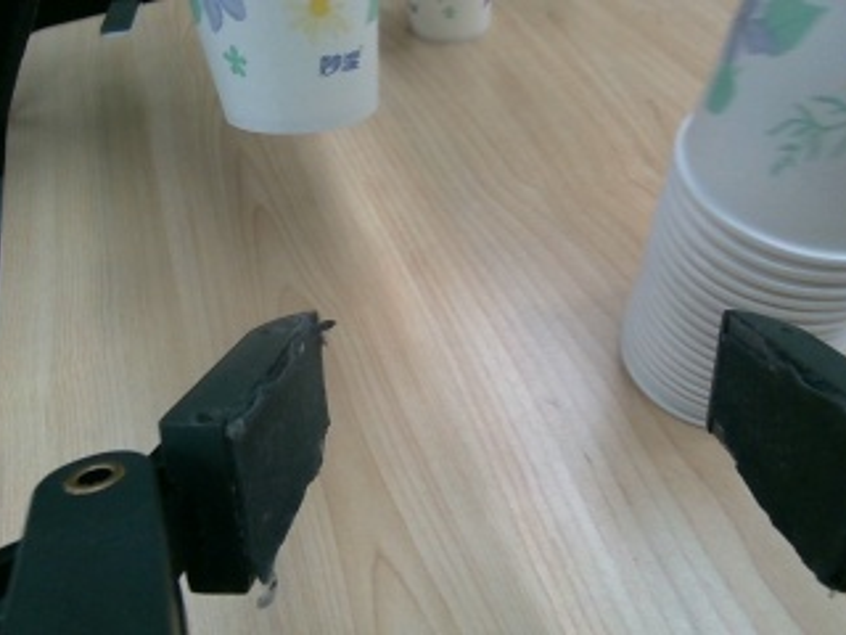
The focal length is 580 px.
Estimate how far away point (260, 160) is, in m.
0.314
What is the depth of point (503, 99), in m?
0.336
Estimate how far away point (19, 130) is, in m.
0.341
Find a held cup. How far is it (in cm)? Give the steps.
Position in the image: (297, 59)
Opposite edges: (210, 67), (376, 67)
Apparent size = 376 − 210 = 166 px
Physical size ≈ 5.3 cm
Depth = focal length × physical size / apparent size = 580 × 5.3 / 166 = 18.5 cm
